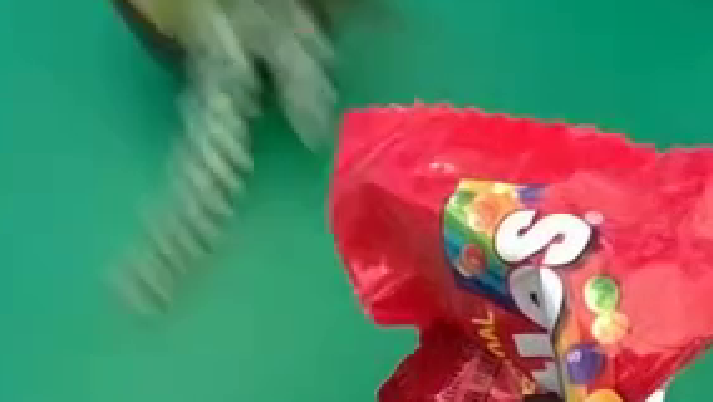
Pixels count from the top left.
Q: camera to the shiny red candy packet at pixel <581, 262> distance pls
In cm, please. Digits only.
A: 10.0
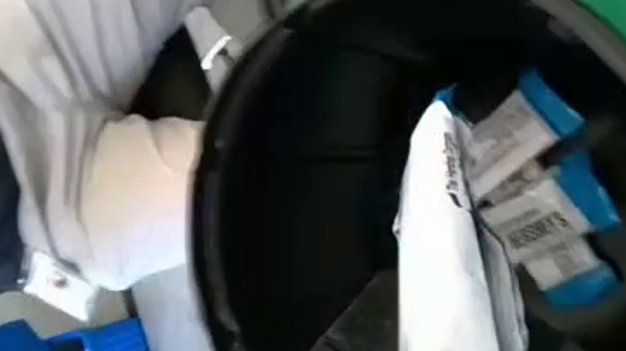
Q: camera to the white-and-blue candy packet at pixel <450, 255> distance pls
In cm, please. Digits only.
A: 7.3
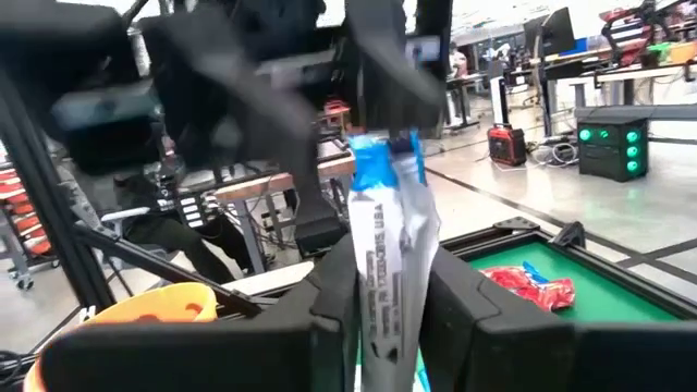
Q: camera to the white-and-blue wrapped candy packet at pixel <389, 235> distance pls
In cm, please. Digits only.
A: 7.5
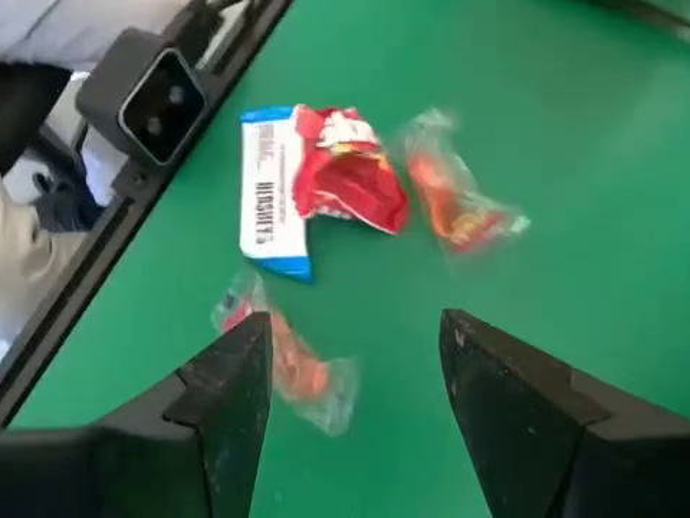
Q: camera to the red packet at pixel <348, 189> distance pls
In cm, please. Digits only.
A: 20.0
